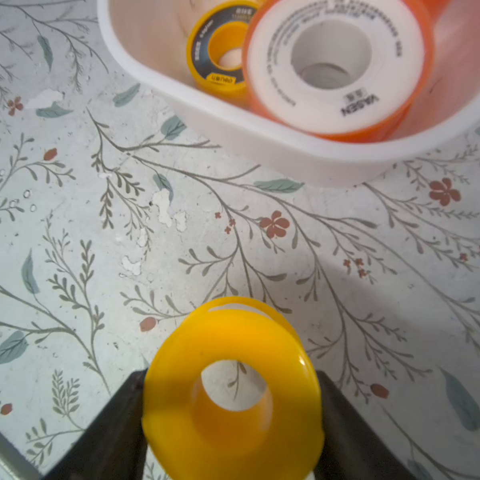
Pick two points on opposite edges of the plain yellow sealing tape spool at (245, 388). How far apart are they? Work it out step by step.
Actual size ≈ 5.5 cm
Edges: (144, 388), (319, 388)
Apparent size = 319 - 144 = 175 px
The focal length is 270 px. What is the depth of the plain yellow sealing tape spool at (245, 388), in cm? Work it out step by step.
Distance = focal length × actual size / apparent size = 270 × 5.5 / 175 = 8.5 cm
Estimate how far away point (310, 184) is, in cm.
15.2
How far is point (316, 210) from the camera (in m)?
0.15
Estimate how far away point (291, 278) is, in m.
0.15
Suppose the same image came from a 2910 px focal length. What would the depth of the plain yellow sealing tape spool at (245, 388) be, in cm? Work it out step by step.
Distance = focal length × actual size / apparent size = 2910 × 5.5 / 175 = 91.5 cm
